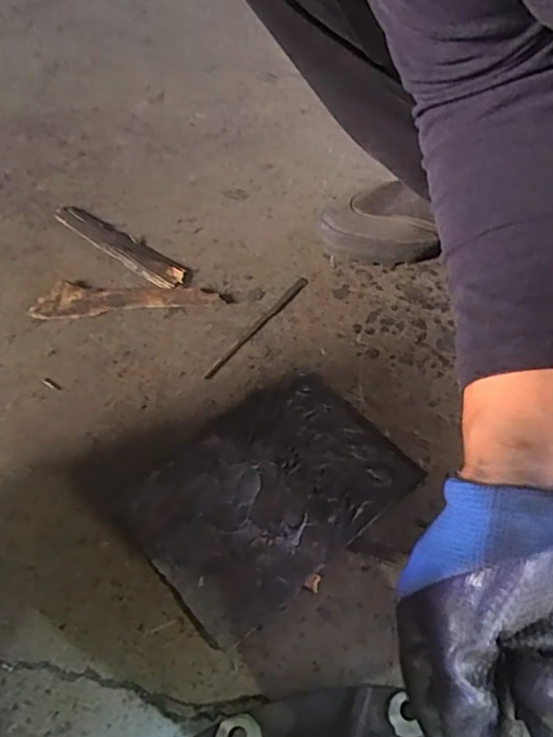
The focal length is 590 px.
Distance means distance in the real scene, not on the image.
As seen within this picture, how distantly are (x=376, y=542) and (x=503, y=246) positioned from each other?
22.5 cm

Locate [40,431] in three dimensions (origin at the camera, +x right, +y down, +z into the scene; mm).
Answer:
(-183, 49, 471)

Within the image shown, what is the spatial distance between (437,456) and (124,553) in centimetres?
24.4

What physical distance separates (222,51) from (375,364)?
0.62m

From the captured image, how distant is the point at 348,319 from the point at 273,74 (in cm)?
47.7

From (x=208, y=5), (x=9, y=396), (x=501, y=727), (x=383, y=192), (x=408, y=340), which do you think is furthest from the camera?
(x=208, y=5)

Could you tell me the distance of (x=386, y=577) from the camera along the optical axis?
15.98 inches

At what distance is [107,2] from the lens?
982 mm

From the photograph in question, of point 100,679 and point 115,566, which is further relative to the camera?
point 115,566

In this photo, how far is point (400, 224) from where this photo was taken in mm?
570

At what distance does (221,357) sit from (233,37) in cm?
63.6

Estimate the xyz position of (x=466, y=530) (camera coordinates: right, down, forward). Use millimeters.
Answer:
(87, 74, 267)

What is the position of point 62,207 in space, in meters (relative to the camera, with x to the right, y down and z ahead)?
(-0.233, -0.176, 0.660)

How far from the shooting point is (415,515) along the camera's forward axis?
432 mm

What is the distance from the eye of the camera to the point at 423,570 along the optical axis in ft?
0.92

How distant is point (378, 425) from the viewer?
0.48m

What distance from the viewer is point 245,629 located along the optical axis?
37.4cm

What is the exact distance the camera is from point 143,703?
35.5cm

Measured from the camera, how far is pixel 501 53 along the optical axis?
12.10 inches

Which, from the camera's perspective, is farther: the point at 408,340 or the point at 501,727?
the point at 408,340

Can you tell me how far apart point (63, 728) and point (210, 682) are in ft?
0.28

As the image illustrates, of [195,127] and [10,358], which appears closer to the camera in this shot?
[10,358]

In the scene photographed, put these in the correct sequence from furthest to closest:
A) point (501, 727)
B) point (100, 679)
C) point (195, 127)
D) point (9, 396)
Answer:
point (195, 127) → point (9, 396) → point (100, 679) → point (501, 727)
